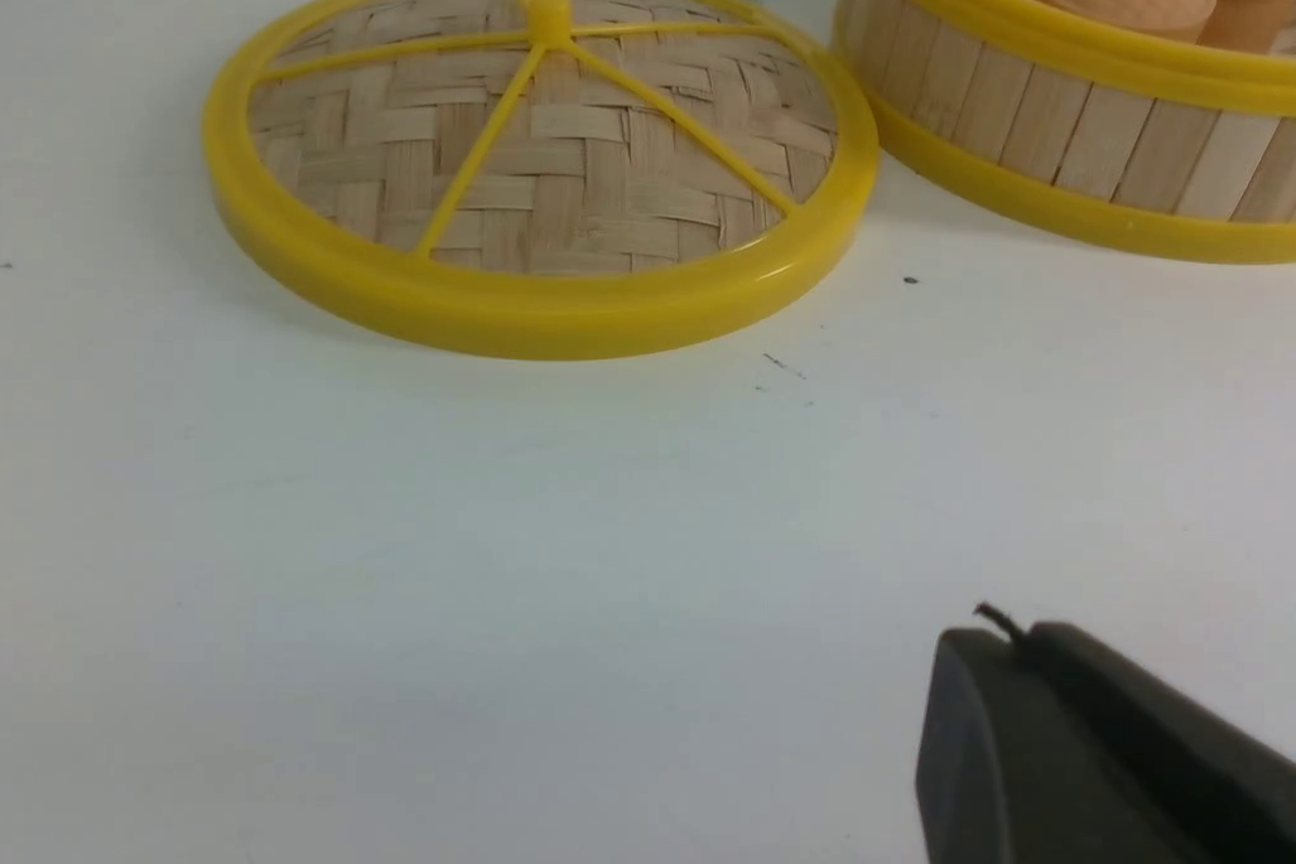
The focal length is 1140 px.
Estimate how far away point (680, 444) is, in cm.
29.6
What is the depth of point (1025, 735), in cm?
9.4
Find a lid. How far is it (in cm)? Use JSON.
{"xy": [543, 153], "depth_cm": 34.1}
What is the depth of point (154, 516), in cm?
27.2
